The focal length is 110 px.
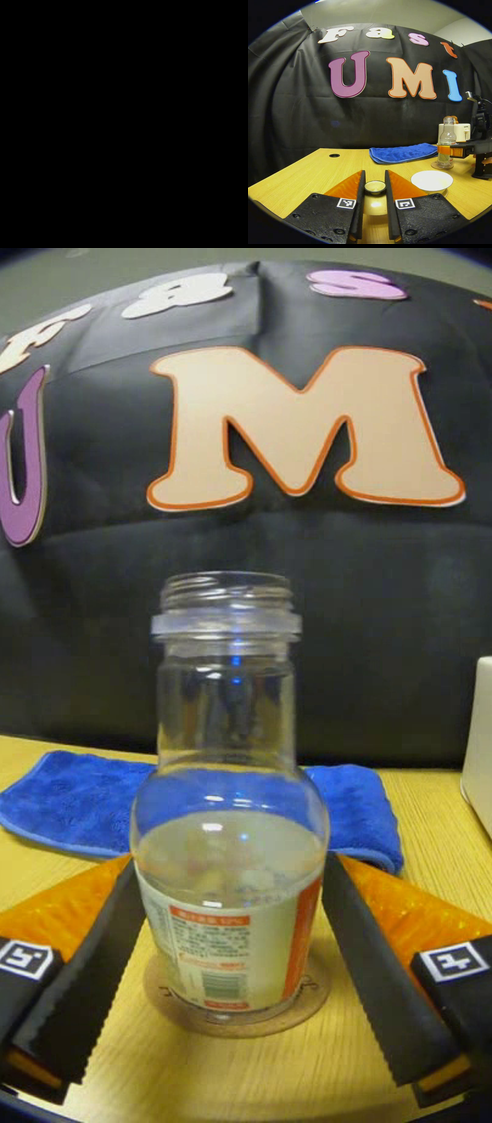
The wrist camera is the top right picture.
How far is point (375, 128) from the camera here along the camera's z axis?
60.8 centimetres

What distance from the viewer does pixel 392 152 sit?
0.457 metres

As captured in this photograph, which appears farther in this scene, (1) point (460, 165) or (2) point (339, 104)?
(2) point (339, 104)

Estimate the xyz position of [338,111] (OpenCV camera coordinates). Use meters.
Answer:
(-0.181, -0.065, 0.600)

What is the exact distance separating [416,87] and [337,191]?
670 mm

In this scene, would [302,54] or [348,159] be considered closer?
[348,159]

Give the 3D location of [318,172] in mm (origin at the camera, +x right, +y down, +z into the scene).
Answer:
(-165, 179, 285)

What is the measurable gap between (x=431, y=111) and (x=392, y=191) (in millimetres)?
649

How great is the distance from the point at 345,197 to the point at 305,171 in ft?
0.967

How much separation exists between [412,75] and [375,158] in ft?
1.906

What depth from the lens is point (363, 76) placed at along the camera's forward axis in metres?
0.573

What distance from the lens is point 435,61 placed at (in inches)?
23.19

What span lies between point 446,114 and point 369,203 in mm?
750

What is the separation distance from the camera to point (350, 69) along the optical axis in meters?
0.587

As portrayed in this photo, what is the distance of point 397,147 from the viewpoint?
532mm

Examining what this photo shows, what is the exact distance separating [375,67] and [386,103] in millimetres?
266

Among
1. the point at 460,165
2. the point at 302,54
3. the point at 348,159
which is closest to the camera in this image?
the point at 460,165

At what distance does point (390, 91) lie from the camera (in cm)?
58.4

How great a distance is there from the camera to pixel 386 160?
1.250ft

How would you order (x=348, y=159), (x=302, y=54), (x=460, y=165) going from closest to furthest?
(x=460, y=165) → (x=348, y=159) → (x=302, y=54)

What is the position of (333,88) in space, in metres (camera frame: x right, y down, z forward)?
(-0.217, -0.225, 0.585)

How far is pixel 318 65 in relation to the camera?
0.591 m

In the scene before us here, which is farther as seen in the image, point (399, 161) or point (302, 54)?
point (302, 54)
